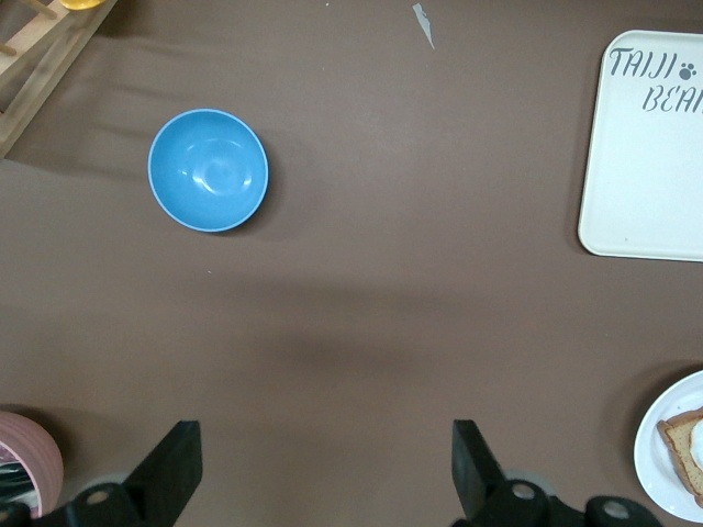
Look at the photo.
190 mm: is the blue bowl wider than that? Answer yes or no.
no
